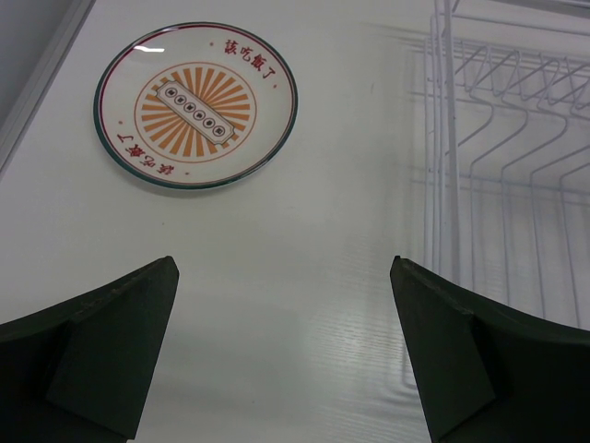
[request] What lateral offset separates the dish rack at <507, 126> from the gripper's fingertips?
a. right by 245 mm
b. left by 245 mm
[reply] a.
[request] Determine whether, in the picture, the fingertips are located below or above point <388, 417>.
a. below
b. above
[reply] b.
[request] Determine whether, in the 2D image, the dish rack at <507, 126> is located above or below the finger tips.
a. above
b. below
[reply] a.
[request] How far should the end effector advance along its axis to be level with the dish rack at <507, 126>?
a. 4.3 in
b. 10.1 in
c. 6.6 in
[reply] b.
